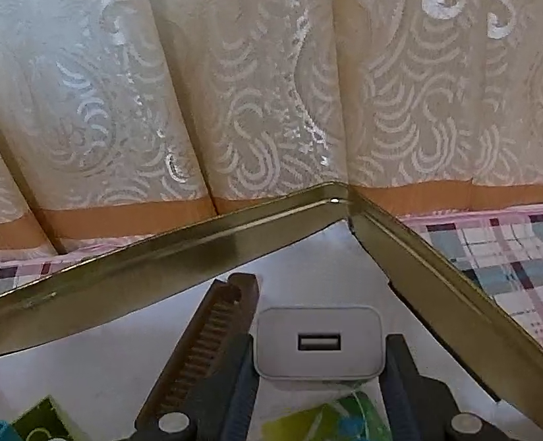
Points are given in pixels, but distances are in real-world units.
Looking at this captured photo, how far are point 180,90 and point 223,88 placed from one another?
1.11 inches

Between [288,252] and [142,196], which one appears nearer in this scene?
[288,252]

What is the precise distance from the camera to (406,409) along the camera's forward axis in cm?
8.3

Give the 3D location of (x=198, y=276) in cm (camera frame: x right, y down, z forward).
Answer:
(-4.3, 3.2, 23.4)

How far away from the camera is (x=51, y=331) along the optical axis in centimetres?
20.8

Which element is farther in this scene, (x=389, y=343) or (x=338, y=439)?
(x=338, y=439)

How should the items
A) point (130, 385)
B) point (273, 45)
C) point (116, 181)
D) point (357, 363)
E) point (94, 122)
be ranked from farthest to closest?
point (116, 181)
point (94, 122)
point (273, 45)
point (130, 385)
point (357, 363)

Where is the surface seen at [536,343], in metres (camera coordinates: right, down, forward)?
(0.097, 0.045, 0.121)

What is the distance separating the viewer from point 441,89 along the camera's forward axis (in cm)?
21.9

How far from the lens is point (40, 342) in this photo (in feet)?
0.681

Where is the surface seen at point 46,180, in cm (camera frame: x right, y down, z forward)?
(-17.4, -3.2, 27.7)

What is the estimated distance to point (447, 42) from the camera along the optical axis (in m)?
0.200

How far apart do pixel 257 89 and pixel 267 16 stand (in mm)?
46

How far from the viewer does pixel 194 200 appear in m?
0.281

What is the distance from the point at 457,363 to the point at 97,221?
264 mm

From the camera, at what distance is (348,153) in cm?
25.5

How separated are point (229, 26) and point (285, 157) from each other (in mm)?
90

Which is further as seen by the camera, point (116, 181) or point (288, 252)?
point (116, 181)

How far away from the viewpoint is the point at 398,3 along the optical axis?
191mm

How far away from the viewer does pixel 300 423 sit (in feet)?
0.442

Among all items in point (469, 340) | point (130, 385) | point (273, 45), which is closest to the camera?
point (469, 340)

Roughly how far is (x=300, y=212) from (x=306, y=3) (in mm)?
122

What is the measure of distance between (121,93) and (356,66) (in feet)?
0.463
